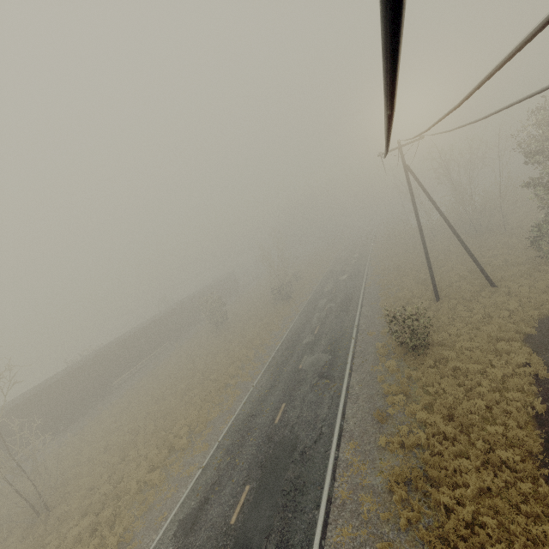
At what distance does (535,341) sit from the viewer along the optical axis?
1388 cm

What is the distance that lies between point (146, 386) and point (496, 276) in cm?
3471

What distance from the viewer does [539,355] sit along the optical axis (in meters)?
13.0

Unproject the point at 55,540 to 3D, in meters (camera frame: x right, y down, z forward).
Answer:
(-11.00, 13.36, 13.77)

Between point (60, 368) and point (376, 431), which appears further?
point (60, 368)

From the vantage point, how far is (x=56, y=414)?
84.1 feet

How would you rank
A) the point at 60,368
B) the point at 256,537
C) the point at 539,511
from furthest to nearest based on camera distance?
1. the point at 60,368
2. the point at 256,537
3. the point at 539,511

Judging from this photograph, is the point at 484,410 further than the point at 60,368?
No

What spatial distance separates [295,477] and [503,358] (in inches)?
446

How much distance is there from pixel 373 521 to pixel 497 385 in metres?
7.86

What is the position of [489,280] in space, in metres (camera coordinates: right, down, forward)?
(15.03, 0.45, 19.20)

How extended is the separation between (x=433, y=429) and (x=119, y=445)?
21.3 metres

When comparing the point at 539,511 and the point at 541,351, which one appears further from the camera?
the point at 541,351

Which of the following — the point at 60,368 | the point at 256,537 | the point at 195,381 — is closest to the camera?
the point at 256,537

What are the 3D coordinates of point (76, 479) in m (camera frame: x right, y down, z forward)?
(-12.85, 13.35, 17.84)

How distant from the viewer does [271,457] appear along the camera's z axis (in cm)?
1316

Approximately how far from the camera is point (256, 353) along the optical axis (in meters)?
26.2
